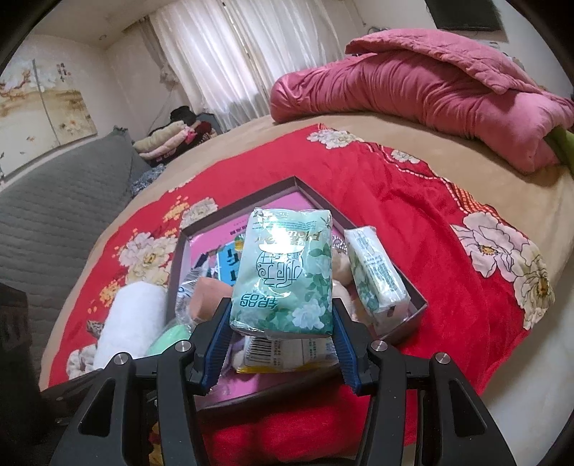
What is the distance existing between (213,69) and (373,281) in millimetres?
2974

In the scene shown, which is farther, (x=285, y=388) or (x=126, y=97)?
(x=126, y=97)

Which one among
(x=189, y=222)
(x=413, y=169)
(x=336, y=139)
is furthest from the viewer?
(x=336, y=139)

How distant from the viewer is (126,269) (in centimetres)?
43.4

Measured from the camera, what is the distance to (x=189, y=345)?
0.247 ft

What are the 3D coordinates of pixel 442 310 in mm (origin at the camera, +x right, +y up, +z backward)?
(134, -55, -145)

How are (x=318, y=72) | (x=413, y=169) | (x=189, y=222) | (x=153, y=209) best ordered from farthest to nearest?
(x=318, y=72) > (x=153, y=209) > (x=189, y=222) > (x=413, y=169)

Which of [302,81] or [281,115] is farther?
[281,115]

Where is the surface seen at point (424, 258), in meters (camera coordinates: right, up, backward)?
(0.141, -0.013, -0.188)

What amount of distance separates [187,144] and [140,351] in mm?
1969

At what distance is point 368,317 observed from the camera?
0.478ft

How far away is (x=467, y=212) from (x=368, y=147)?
27.4 cm

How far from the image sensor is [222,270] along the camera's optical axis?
0.29m

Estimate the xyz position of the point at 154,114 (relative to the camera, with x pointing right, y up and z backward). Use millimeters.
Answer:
(-1619, 1653, -2075)

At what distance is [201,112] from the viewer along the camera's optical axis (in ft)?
7.25

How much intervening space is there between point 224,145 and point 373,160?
95.1cm

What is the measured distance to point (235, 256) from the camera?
11.81 inches

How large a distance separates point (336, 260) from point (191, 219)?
404mm

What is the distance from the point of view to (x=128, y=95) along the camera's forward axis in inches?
71.48

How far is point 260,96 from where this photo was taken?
2334mm

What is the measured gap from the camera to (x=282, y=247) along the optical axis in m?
0.12

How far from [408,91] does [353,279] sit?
58.2cm

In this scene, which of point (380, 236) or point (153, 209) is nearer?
point (380, 236)
